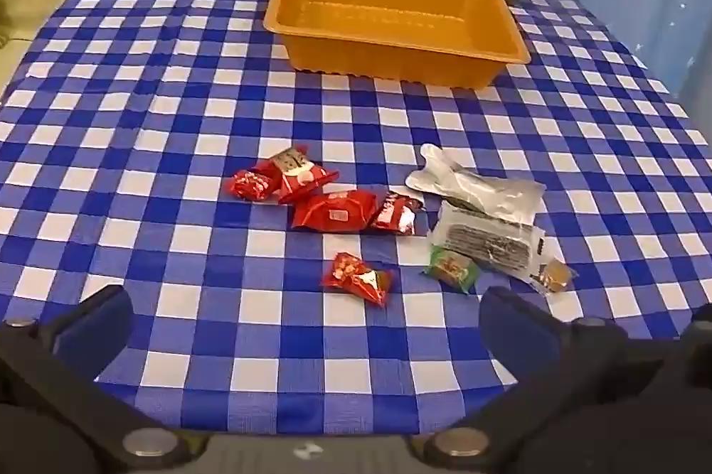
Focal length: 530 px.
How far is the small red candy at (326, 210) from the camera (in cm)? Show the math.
Actual size ≈ 6.1 cm
Edges: (294, 210), (374, 210)
Size in pixels = 374 − 294 = 80 px
Distance from the camera = focal length × actual size ÷ size in pixels = 530 × 6.1 ÷ 80 = 40.4 cm
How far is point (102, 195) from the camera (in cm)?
41.6
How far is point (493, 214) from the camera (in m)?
0.411
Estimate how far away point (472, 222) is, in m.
0.391
